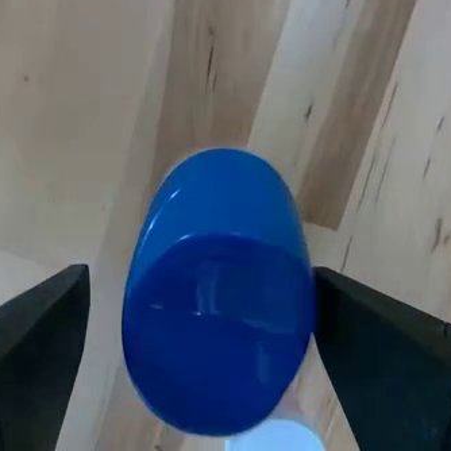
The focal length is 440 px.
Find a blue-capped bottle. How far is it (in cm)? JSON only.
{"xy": [220, 308], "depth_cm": 8.8}
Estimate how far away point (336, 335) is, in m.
0.091
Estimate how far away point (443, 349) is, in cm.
6.6
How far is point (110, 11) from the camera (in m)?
0.170
